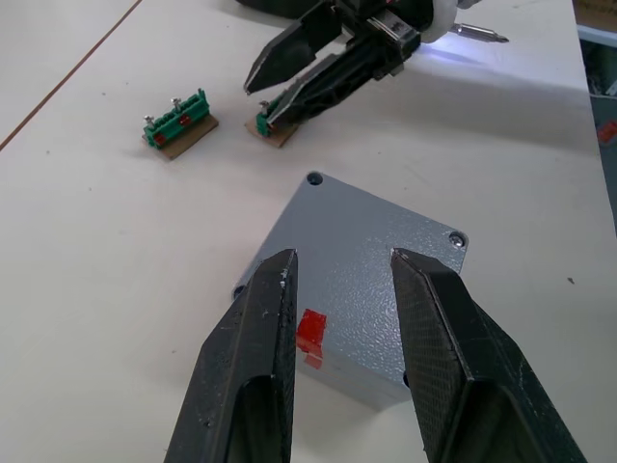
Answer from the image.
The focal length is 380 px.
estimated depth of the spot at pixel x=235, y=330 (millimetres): 68
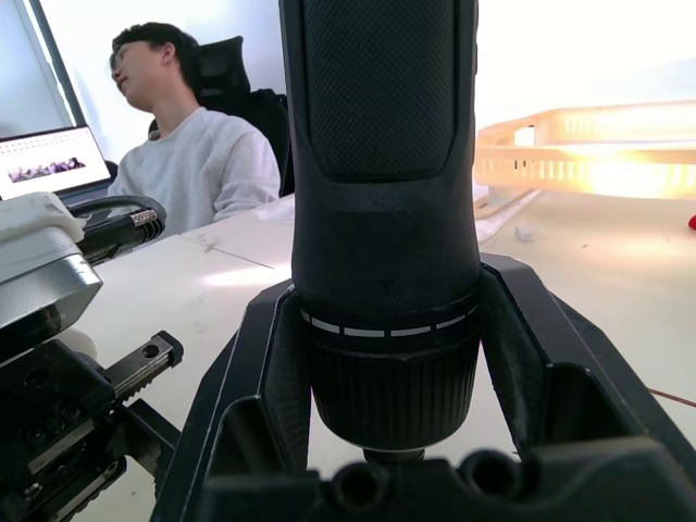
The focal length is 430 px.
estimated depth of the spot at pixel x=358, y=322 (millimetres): 76
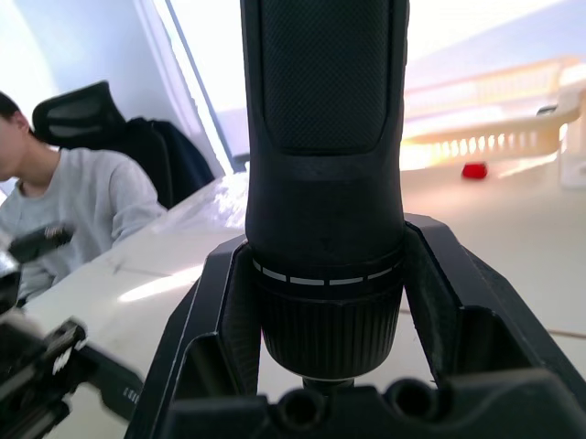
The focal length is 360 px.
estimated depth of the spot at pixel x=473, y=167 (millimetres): 430
